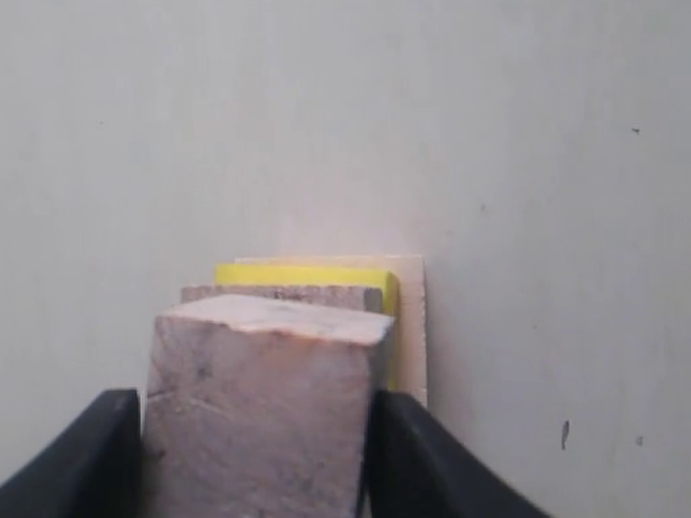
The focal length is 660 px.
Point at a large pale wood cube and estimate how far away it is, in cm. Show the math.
Position in the image: (263, 384)
Endpoints: (146, 409), (364, 444)
Apparent span = sqrt((364 - 146)**2 + (444 - 409)**2) = 221 px
Actual span ~ 3.7 cm
Distance from the camera = focal length * actual span / apparent span = 660 * 3.7 / 221 = 11.0 cm
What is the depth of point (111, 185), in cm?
38.4
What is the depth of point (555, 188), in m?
0.329
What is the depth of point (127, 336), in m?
0.375
